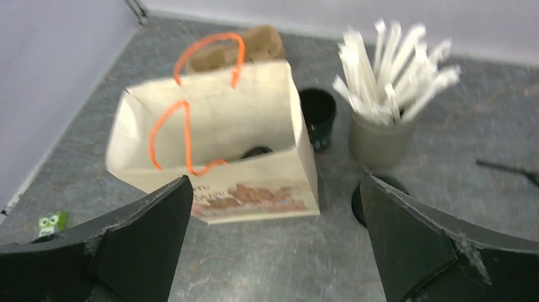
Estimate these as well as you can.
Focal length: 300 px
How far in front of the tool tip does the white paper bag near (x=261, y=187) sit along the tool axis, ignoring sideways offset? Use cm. 12.3 cm.
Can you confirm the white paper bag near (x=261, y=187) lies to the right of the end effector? No.
